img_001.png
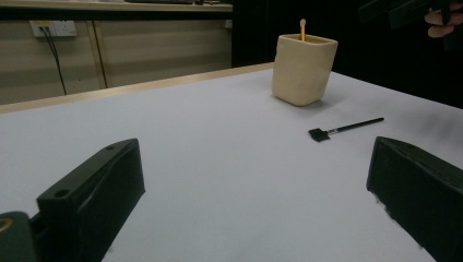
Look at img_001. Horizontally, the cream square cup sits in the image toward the right.
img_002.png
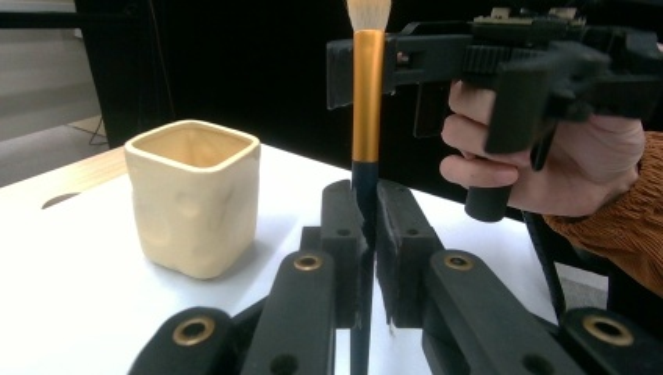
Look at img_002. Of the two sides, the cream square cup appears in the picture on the left.
